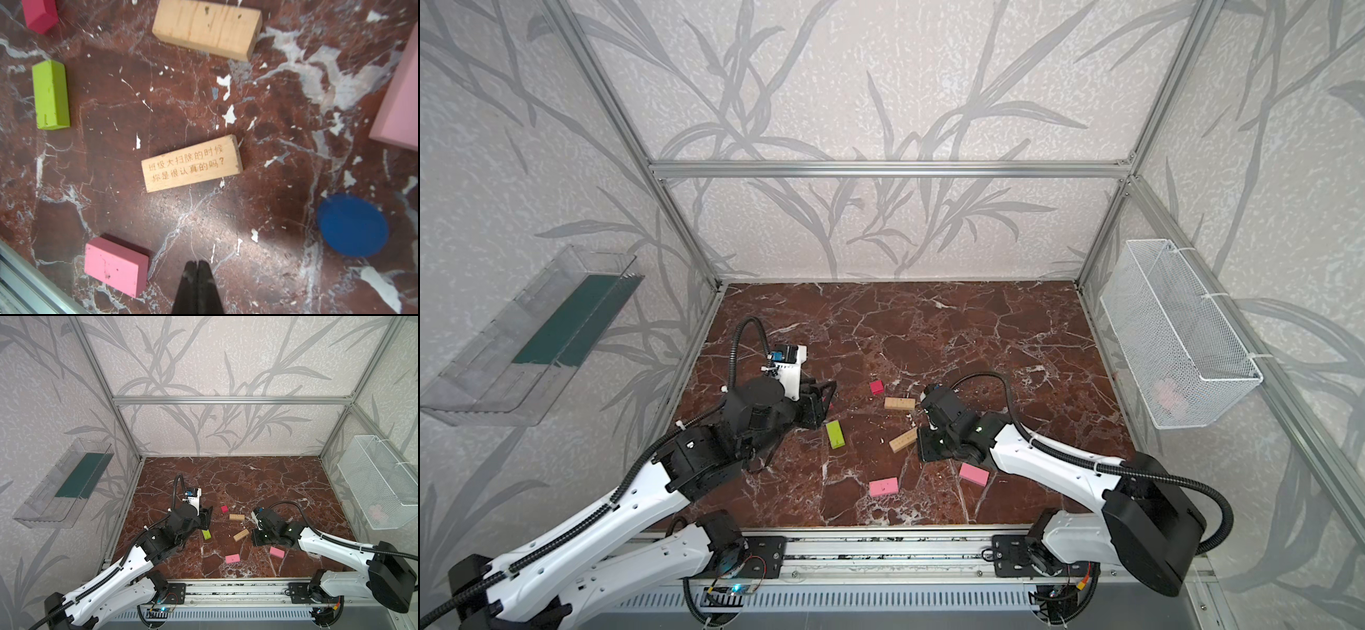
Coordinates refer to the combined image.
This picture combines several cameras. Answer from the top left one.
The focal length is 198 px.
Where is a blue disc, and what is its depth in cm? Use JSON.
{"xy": [353, 224], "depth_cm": 10.7}
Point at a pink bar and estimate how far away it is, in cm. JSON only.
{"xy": [116, 266], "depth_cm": 17.2}
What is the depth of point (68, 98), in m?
0.206
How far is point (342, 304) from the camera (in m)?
0.124
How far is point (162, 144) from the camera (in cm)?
16.7
